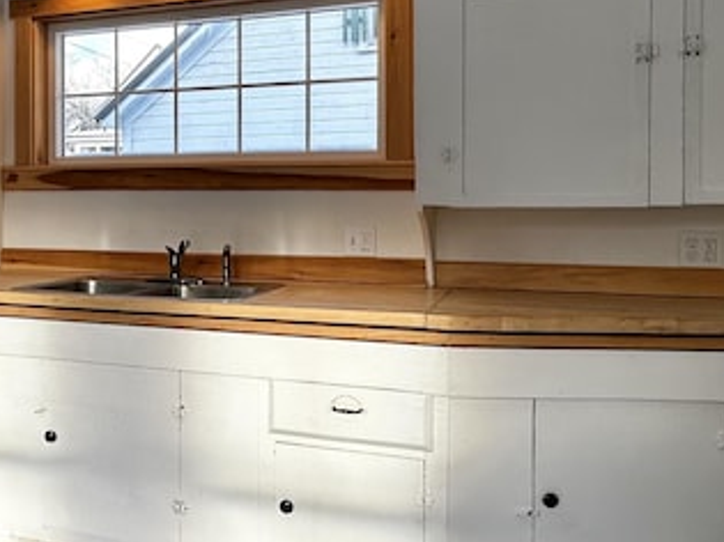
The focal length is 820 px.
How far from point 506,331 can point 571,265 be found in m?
0.66

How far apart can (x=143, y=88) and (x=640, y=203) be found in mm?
1852

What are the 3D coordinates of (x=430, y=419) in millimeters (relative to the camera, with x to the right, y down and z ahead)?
(168, 383, 2229)

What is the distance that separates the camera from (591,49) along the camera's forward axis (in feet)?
7.85

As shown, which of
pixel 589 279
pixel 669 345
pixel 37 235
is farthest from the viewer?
pixel 37 235

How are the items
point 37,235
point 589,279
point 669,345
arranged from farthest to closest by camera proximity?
1. point 37,235
2. point 589,279
3. point 669,345

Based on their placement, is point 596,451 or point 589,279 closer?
point 596,451

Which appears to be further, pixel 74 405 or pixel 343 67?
pixel 343 67

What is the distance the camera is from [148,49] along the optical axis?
3.15m

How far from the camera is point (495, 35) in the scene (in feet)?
7.97

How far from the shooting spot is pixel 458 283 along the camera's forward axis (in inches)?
112

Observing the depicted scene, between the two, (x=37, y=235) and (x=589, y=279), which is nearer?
(x=589, y=279)

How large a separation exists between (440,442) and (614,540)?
492 millimetres

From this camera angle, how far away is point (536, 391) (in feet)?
7.29

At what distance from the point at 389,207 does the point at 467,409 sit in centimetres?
89

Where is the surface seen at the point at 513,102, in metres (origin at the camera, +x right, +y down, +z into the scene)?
(0.42, -0.49, 2.44)

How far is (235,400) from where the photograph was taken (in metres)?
2.36

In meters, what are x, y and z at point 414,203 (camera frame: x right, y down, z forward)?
(0.16, -0.22, 2.75)

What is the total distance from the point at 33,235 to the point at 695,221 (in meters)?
2.40

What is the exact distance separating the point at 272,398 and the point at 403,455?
1.27 ft

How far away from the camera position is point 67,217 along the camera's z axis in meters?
3.20

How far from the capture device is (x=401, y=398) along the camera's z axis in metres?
2.24

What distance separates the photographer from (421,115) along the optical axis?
2505mm
